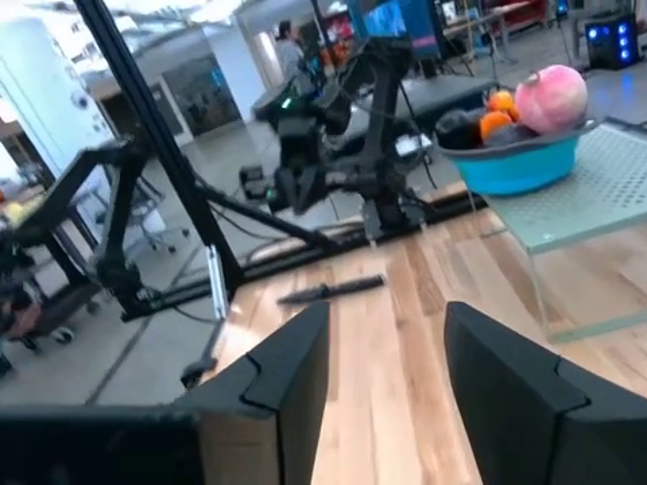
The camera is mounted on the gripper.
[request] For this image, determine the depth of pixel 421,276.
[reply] Around 72.2 cm.
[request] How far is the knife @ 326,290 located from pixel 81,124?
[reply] Around 367.1 cm.
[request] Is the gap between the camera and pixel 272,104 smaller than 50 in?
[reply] Yep.
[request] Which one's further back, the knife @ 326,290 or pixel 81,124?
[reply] Pixel 81,124.
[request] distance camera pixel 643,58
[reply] Around 390.2 cm.
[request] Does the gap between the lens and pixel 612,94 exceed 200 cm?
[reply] Yep.
